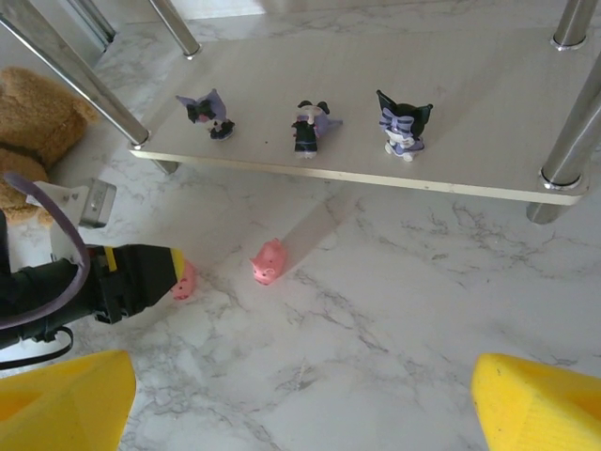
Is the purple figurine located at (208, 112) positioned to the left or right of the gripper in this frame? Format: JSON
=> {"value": "left"}
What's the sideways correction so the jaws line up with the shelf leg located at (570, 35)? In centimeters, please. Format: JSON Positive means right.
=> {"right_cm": 25.0}
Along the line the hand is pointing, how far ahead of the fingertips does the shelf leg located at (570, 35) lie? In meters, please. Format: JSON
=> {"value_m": 0.323}
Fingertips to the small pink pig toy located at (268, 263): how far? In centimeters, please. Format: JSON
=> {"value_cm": 29.7}
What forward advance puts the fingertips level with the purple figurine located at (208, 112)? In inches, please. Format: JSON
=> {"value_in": 13.0}
